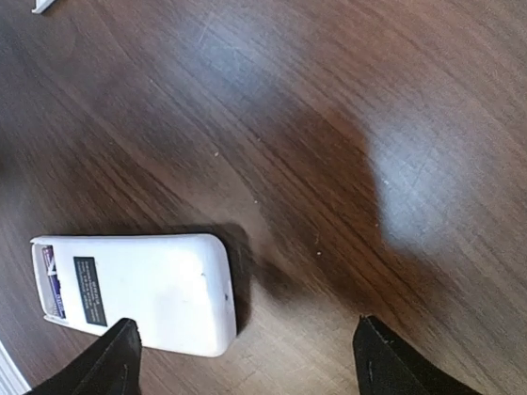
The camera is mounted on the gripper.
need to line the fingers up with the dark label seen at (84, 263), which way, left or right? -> Left
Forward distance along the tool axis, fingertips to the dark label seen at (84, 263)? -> ~4.8cm
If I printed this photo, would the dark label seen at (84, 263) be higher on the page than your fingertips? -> Yes
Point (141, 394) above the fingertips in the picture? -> No
